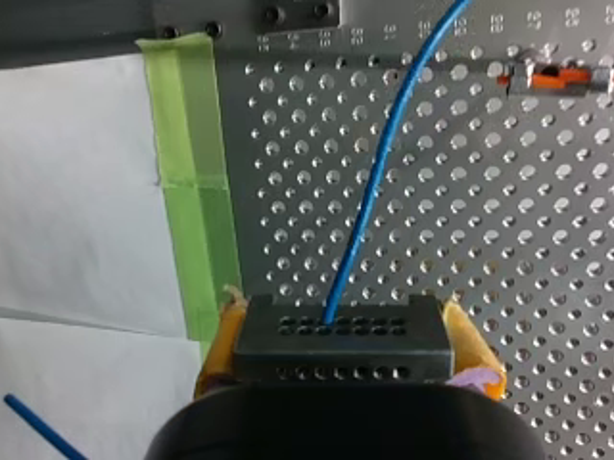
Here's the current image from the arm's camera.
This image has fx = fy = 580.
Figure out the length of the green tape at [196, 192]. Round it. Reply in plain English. The real-world length of the green tape at [196, 192] comes to approximately 19 cm.
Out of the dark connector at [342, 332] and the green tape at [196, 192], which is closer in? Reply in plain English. For the dark connector at [342, 332] versus the green tape at [196, 192], closer to the camera is the dark connector.
